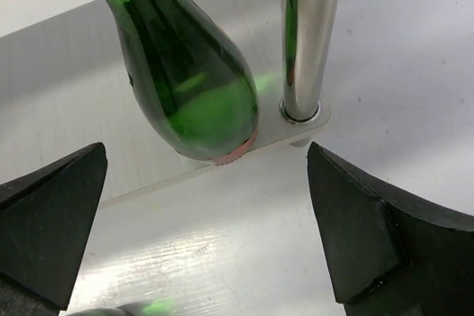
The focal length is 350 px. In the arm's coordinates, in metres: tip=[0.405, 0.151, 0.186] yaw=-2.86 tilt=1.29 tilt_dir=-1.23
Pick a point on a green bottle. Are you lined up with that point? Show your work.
Green bottle: pixel (190, 80)
Where the gripper would land if it went straight down: (255, 209)
Gap right in the picture: about -0.005 m
Gap up in the picture: about 0.031 m
Picture right, in the arm's axes = (cos(yaw), sin(yaw)) = (cos(-2.86), sin(-2.86)) = (-0.961, -0.278)
Picture up, in the arm's axes = (-sin(yaw), cos(yaw)) = (0.278, -0.961)
Move = gap right * picture right + gap up * picture up = -0.005 * (-0.961, -0.278) + 0.031 * (0.278, -0.961) = (0.013, -0.028) m
Target = tip + move = (0.405, 0.151) + (0.013, -0.028) = (0.418, 0.123) m
Length of the move = sqrt(0.013^2 + (-0.028)^2) = 0.031 m
Lined up (within 0.02 m)? 0.031 >= 0.02, so no
